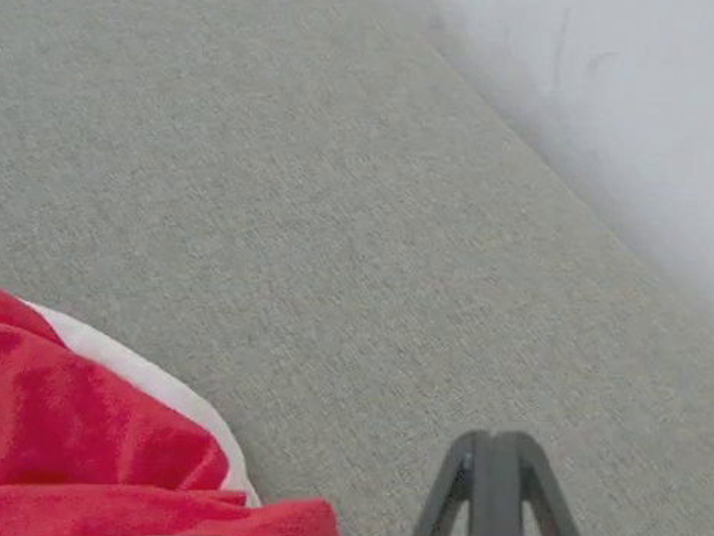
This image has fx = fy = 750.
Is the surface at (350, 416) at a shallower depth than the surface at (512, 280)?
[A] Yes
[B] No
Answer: [A] Yes
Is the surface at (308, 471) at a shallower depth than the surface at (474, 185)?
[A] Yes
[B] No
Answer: [A] Yes
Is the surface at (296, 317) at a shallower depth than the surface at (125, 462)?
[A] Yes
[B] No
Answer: [B] No
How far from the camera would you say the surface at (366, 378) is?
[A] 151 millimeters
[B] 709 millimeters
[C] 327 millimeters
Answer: [C] 327 millimeters
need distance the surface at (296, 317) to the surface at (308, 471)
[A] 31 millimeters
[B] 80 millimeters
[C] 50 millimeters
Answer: [B] 80 millimeters
